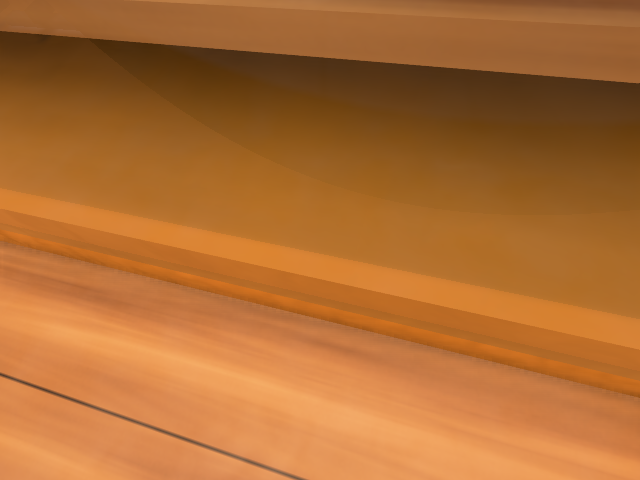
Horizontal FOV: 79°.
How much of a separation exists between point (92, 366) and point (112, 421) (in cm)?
4.5

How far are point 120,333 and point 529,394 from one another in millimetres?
292

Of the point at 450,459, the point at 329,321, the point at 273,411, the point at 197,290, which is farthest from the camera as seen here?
the point at 197,290

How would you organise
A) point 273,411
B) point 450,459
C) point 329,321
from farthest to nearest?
point 329,321
point 273,411
point 450,459

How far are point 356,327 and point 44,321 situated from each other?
24.9cm

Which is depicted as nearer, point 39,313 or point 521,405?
point 521,405

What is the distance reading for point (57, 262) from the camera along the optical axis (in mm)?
336

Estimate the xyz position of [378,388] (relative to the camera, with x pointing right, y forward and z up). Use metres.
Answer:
(0.039, 0.256, -0.099)

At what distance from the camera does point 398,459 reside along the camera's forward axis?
23.6cm

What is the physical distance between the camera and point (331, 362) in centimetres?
26.8

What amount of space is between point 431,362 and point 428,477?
6.7 cm

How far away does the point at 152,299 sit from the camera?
1.009 ft

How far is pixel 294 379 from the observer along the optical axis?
26.5cm

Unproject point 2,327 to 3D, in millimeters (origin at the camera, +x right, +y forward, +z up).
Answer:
(-256, 311, -70)

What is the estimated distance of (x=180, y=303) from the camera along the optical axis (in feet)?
0.99

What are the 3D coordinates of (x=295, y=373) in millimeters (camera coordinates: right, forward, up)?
(-17, 267, -92)

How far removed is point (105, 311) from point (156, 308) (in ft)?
0.14

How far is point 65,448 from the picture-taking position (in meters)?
0.26

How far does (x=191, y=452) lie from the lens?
25.1 cm

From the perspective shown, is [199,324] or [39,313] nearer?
[199,324]

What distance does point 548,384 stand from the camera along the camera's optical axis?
0.25 metres

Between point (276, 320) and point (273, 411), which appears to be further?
point (276, 320)

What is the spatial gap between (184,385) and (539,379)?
0.24 meters
